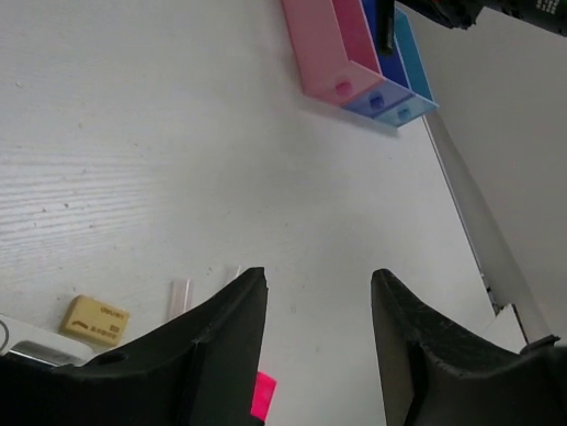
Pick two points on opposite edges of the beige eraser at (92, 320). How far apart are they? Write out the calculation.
Physical span ≈ 3.5 cm
Endpoints: (66, 311), (124, 331)
Span in the image = sqrt((124 - 66)^2 + (331 - 311)^2) = 61 px
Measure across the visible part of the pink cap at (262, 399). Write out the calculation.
Physical span ≈ 3.3 cm
Endpoints: (259, 420), (267, 375)
Span in the image = sqrt((267 - 259)^2 + (420 - 375)^2) = 46 px
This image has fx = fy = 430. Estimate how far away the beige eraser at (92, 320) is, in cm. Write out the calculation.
Depth = focal length * physical span / span in the image = 430 * 3.5 / 61 = 24.7 cm
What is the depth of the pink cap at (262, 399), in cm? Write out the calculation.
Depth = focal length * physical span / span in the image = 430 * 3.3 / 46 = 30.8 cm
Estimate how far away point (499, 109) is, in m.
0.794
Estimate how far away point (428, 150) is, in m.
0.760
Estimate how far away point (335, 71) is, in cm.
49.0
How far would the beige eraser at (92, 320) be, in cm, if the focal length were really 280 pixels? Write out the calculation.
Depth = focal length * physical span / span in the image = 280 * 3.5 / 61 = 16.1 cm
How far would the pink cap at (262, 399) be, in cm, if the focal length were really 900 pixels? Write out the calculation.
Depth = focal length * physical span / span in the image = 900 * 3.3 / 46 = 64.6 cm
